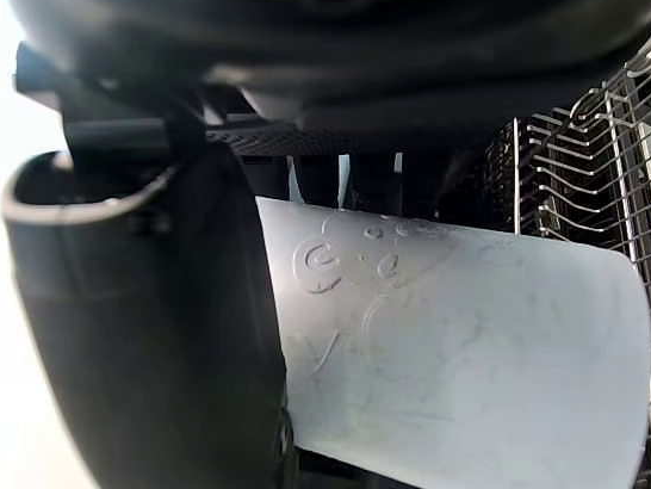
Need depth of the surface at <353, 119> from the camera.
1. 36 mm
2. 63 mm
2
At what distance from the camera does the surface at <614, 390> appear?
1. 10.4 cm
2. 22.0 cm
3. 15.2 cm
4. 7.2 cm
4
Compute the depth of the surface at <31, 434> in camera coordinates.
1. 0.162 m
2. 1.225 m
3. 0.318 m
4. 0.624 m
1
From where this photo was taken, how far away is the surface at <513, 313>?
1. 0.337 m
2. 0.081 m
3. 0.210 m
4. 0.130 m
2
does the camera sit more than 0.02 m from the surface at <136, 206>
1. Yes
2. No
1
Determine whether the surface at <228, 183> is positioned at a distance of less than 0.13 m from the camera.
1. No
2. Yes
2
